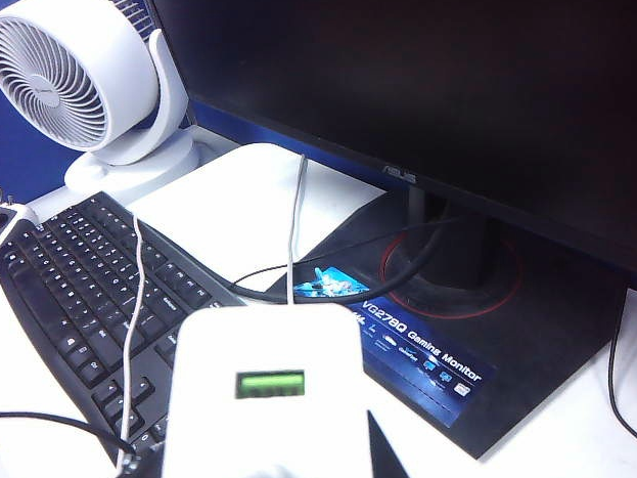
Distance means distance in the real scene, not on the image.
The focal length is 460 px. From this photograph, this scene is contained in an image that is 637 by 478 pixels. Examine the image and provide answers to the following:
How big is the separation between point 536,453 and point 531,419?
24 millimetres

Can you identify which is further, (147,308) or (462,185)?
(147,308)

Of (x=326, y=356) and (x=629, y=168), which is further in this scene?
(x=629, y=168)

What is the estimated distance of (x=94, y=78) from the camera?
0.571m

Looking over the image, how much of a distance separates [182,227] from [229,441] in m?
0.518

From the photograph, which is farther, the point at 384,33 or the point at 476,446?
the point at 476,446

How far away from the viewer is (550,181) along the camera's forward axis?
0.238m

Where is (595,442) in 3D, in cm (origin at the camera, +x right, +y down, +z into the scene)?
(17.9, 13.1, 29.8)

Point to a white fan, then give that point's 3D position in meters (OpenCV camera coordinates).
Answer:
[85,86], at (-0.295, -0.193, 0.596)

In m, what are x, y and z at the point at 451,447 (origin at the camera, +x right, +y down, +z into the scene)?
(0.089, 0.140, 0.312)

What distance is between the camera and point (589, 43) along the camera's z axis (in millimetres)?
188

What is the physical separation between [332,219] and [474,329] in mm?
223

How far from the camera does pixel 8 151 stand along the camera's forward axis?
0.699 m

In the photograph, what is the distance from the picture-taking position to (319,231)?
0.526 m

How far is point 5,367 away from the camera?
446 millimetres

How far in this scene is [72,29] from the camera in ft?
1.832

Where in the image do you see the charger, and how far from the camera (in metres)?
(264, 388), 0.082 metres

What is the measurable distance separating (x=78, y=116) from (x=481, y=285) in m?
0.566

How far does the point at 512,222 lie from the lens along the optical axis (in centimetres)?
27.1
